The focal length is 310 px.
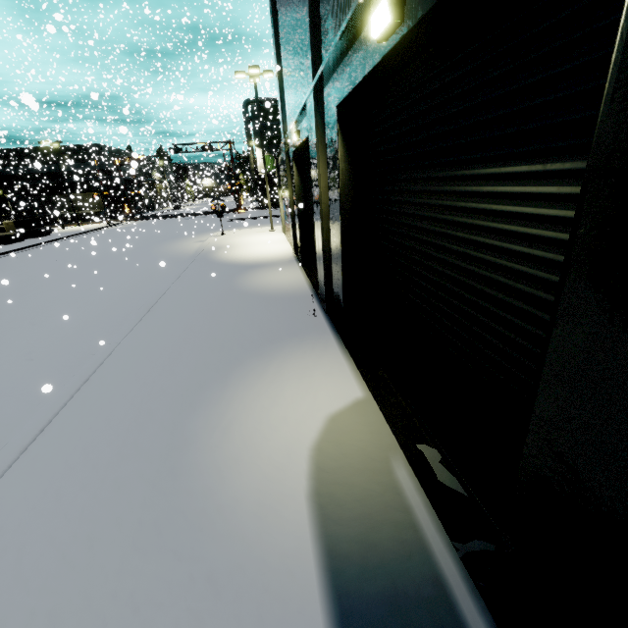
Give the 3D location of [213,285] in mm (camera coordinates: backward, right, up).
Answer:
(-11391, -3649, 1050)

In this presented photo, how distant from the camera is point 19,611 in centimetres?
263

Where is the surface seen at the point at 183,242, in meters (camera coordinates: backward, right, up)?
(-23.33, -9.73, 5.29)

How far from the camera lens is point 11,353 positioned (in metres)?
7.88

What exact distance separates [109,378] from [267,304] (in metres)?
4.30

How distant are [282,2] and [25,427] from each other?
13.7 m

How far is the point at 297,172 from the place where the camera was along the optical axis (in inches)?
516

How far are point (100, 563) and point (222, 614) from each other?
1327mm

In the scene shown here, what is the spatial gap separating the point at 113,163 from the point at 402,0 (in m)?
58.3

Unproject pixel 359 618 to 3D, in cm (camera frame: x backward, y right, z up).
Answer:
(-244, 35, -236)

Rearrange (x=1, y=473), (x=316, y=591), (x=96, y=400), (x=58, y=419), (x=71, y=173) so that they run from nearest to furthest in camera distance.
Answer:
1. (x=316, y=591)
2. (x=1, y=473)
3. (x=58, y=419)
4. (x=96, y=400)
5. (x=71, y=173)

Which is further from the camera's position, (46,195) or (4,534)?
(46,195)

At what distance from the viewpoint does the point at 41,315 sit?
10406mm

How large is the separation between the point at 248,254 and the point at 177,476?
1344 cm

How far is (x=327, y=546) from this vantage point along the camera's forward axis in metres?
2.94

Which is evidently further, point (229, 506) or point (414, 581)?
point (229, 506)

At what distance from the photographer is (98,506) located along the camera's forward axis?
3480 millimetres

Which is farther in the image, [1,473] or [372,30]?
[1,473]

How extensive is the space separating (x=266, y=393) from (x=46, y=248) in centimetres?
2989

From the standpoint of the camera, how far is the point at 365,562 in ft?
9.18

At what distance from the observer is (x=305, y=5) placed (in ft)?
19.6

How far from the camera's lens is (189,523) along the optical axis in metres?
3.23

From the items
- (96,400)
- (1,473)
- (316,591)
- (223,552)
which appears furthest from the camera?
(96,400)
